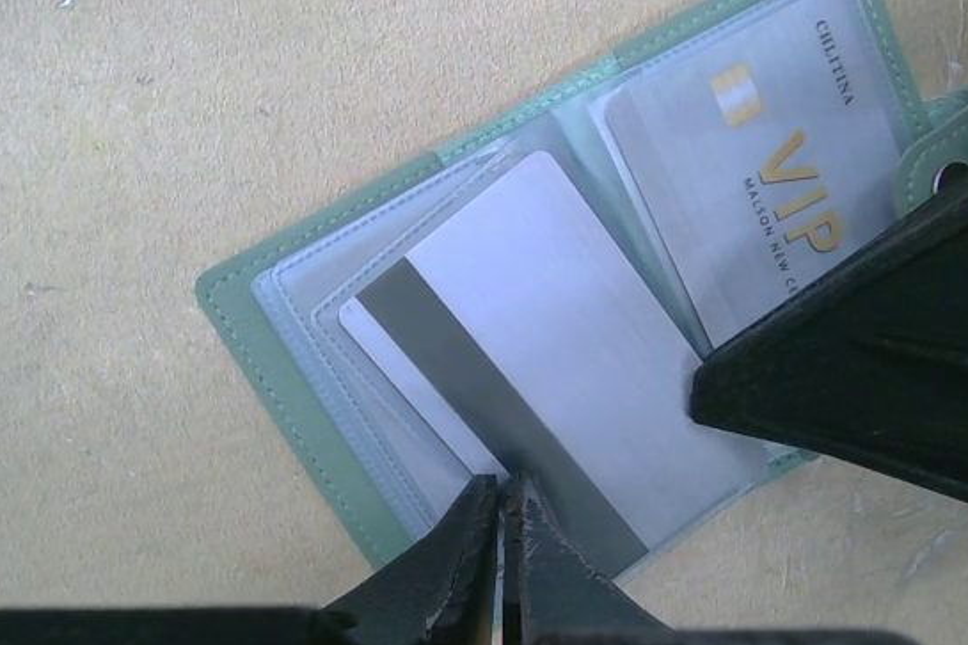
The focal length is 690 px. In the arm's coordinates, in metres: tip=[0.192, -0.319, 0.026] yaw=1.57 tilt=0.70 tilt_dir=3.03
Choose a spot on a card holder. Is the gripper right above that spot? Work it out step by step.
Card holder: at (373, 455)
Where the gripper would land: (500, 470)
Offset right in the picture ~ -0.029 m
Offset up in the picture ~ 0.005 m
Picture right, in the arm's axes = (cos(yaw), sin(yaw)) = (cos(1.57), sin(1.57)) = (0.001, 1.000)
Picture up, in the arm's axes = (-sin(yaw), cos(yaw)) = (-1.000, 0.001)
Move = offset right * picture right + offset up * picture up = -0.029 * (0.001, 1.000) + 0.005 * (-1.000, 0.001) = (-0.005, -0.029) m
New position = tip + move = (0.192, -0.319) + (-0.005, -0.029) = (0.187, -0.348) m
Length of the move = sqrt((-0.005)**2 + (-0.029)**2) = 0.029 m
Lined up (within 0.02 m)? 0.029 >= 0.02, so no
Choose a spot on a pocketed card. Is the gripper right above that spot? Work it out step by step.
Pocketed card: at (764, 141)
Where the gripper would land: (500, 470)
Offset right in the picture ~ 0.059 m
Offset up in the picture ~ 0.076 m
Picture right, in the arm's axes = (cos(yaw), sin(yaw)) = (cos(1.57), sin(1.57)) = (0.001, 1.000)
Picture up, in the arm's axes = (-sin(yaw), cos(yaw)) = (-1.000, 0.001)
Move = offset right * picture right + offset up * picture up = 0.059 * (0.001, 1.000) + 0.076 * (-1.000, 0.001) = (-0.076, 0.059) m
New position = tip + move = (0.192, -0.319) + (-0.076, 0.059) = (0.116, -0.260) m
Length of the move = sqrt((-0.076)**2 + 0.059**2) = 0.096 m
Lined up (within 0.02 m)? 0.096 >= 0.02, so no
